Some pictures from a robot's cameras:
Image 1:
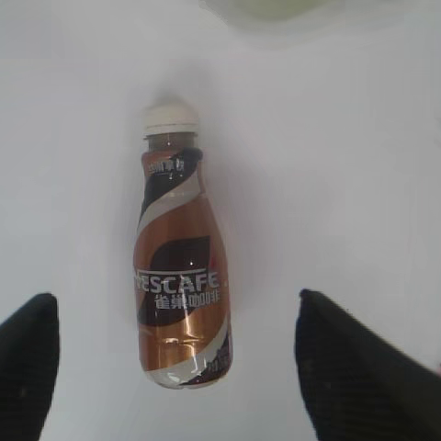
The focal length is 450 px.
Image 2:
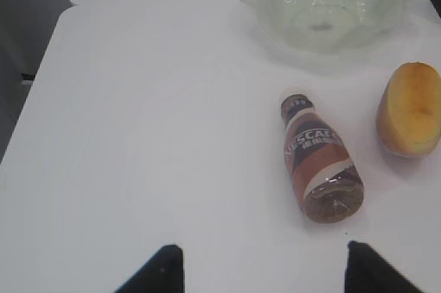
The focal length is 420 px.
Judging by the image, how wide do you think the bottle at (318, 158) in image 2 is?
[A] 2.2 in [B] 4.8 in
[A] 2.2 in

